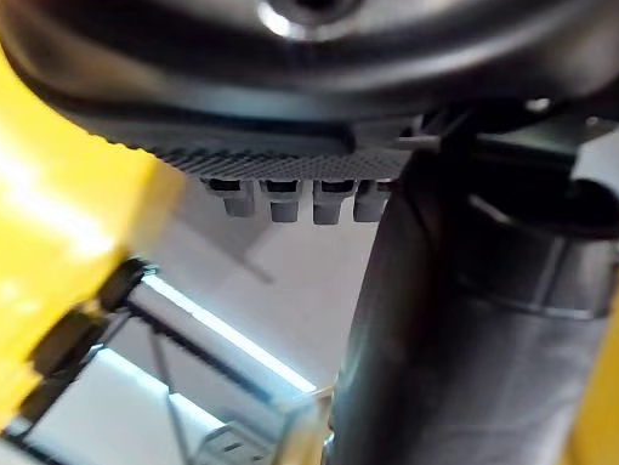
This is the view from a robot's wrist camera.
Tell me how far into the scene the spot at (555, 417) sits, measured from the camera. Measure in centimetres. 4.9 centimetres.
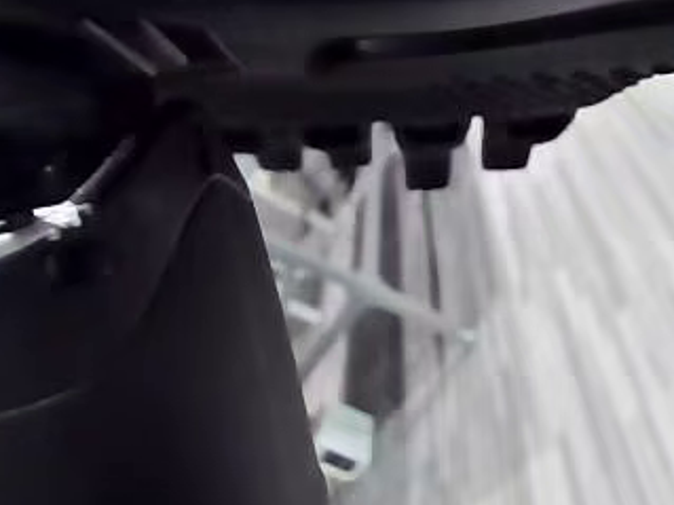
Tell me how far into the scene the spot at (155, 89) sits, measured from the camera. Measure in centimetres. 6.8 centimetres.
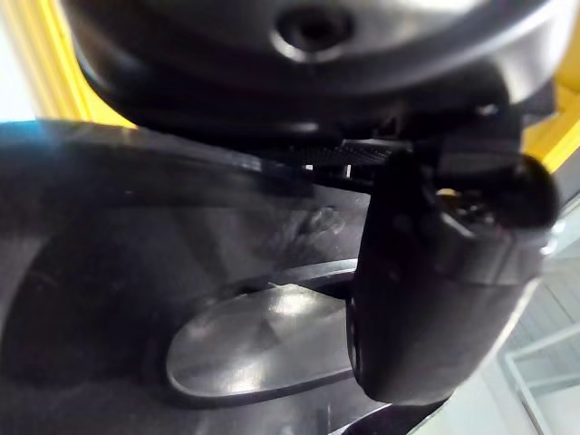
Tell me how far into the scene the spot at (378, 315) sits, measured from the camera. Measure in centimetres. 7.3 centimetres.
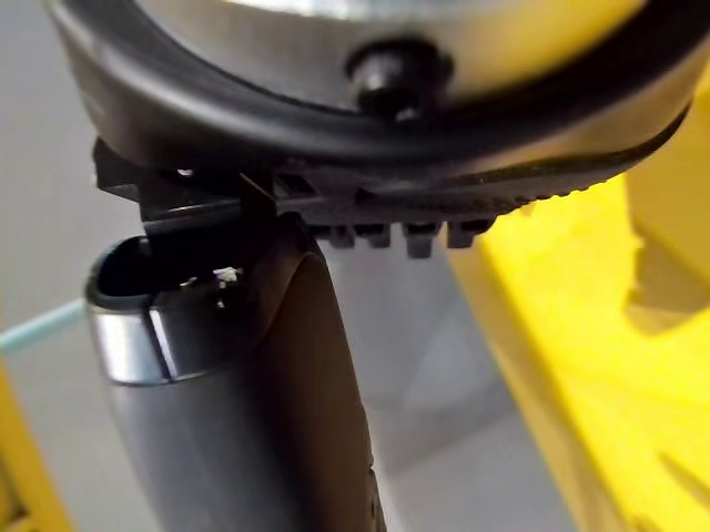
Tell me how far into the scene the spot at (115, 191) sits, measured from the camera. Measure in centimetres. 7.1 centimetres.
